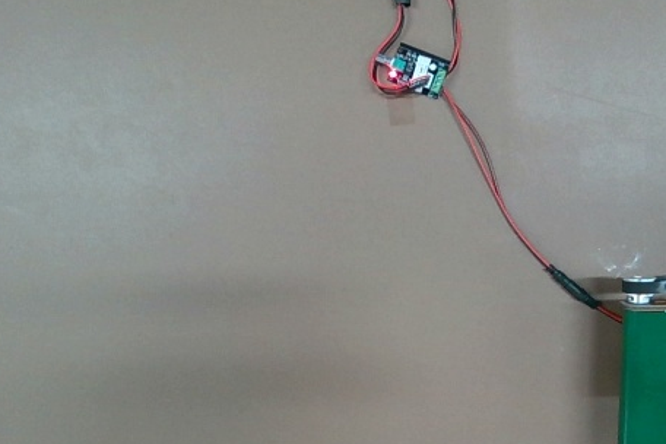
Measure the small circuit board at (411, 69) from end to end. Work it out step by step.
True span ≈ 5.0 cm
Edge pixels: (391, 61), (442, 81)
Span in pixels = √((442 - 391)² + (81 - 61)²) = 55 px
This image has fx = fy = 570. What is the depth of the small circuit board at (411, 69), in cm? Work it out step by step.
Distance from the camera = focal length × true span / span in pixels = 570 × 5.0 / 55 = 51.8 cm
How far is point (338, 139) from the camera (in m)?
0.53
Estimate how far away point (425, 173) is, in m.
0.53
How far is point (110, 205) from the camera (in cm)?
54.7
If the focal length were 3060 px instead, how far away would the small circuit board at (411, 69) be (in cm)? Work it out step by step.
Distance from the camera = focal length × true span / span in pixels = 3060 × 5.0 / 55 = 278.2 cm
